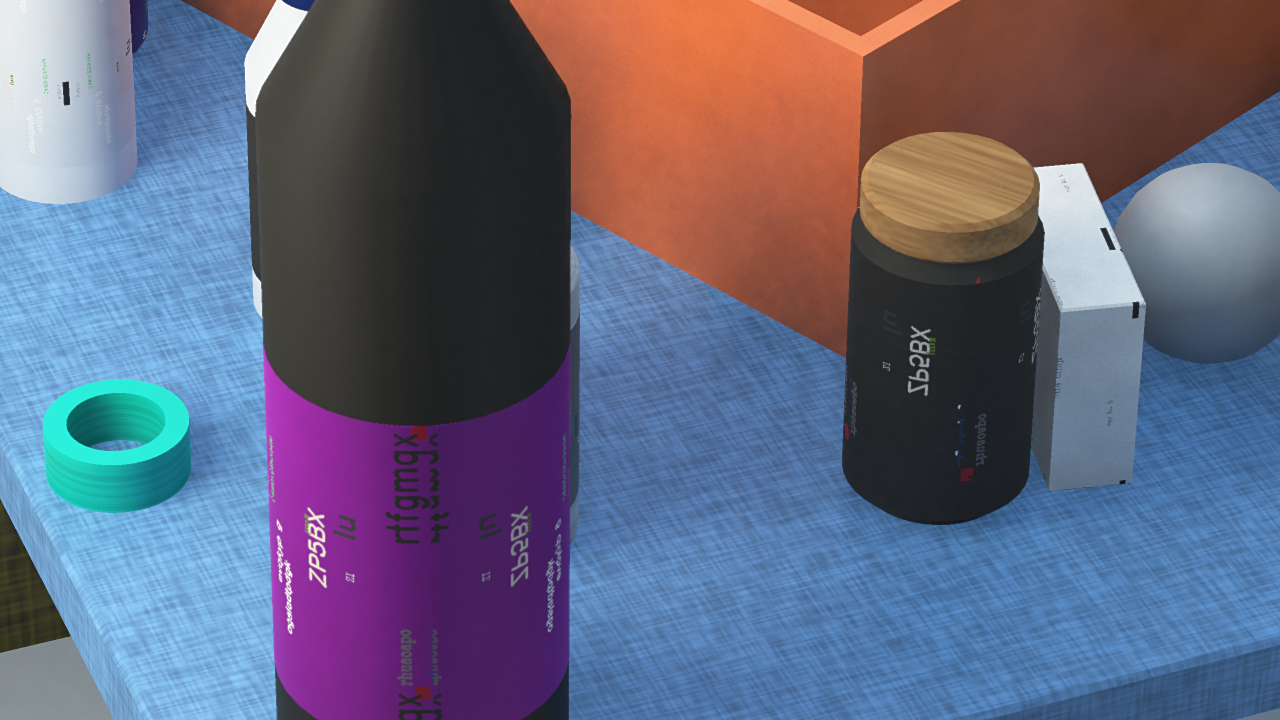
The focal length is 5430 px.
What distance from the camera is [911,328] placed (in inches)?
66.61

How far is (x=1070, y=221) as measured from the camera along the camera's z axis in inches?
69.08

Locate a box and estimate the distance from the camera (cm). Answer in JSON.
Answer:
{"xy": [1084, 340], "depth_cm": 172.2}

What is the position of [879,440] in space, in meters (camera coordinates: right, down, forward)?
(0.076, 0.026, 1.723)

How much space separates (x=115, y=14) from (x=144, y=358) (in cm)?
12.7

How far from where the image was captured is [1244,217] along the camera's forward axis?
1.776m

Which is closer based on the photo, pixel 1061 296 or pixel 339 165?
pixel 339 165

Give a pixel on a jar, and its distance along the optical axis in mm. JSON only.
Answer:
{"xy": [942, 328], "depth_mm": 1689}

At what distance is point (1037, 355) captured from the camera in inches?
68.99

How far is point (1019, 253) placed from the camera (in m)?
1.689

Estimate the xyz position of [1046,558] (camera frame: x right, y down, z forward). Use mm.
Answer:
(129, 63, 1727)

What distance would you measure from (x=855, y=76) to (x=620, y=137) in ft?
0.411

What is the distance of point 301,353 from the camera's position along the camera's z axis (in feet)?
4.987

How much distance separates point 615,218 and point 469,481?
349mm

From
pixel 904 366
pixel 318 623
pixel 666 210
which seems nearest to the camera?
pixel 318 623

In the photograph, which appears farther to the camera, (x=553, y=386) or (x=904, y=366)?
(x=904, y=366)

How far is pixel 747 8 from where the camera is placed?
69.87 inches

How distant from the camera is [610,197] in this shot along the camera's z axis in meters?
1.868

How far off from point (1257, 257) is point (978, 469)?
0.127 metres
